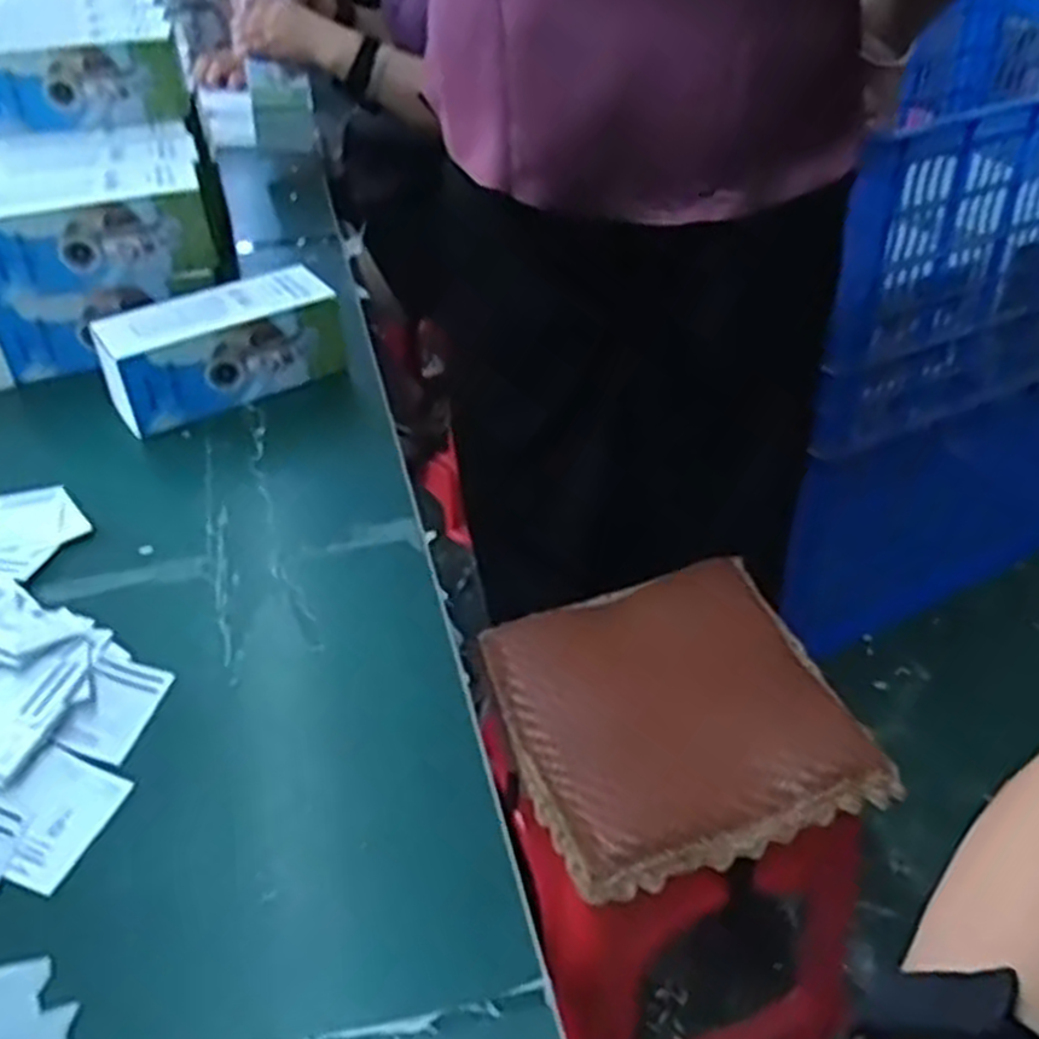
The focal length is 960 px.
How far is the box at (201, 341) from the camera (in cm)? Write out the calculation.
Edge pixels: (105, 384), (338, 313)
True size ≈ 19.8 cm
Apparent size = sqrt((338 - 105)^2 + (384 - 313)^2) = 244 px
Distance from the camera = focal length * true size / apparent size = 960 * 19.8 / 244 = 77.9 cm
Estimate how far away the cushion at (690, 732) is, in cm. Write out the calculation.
Edge pixels: (518, 780), (825, 678)
True size ≈ 28.5 cm
Apparent size = sqrt((825 - 518)^2 + (780 - 678)^2) = 324 px
Distance from the camera = focal length * true size / apparent size = 960 * 28.5 / 324 = 84.4 cm
